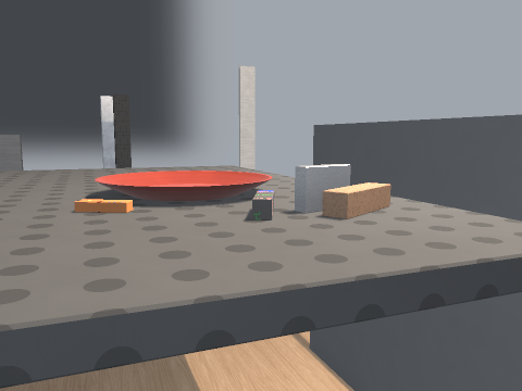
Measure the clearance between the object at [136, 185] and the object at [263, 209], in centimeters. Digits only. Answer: 5
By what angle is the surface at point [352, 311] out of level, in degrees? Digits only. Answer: 90
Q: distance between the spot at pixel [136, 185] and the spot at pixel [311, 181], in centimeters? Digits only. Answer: 33
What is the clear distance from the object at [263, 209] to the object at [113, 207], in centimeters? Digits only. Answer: 14
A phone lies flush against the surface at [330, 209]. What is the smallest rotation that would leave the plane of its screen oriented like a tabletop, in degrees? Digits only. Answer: 90
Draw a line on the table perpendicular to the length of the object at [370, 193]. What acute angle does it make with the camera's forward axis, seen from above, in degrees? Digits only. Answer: 51
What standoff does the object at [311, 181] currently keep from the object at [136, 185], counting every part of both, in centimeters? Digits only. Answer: 9
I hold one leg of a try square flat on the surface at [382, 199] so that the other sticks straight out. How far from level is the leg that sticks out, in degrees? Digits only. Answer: 0
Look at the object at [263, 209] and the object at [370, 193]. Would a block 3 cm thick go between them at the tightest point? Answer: Yes
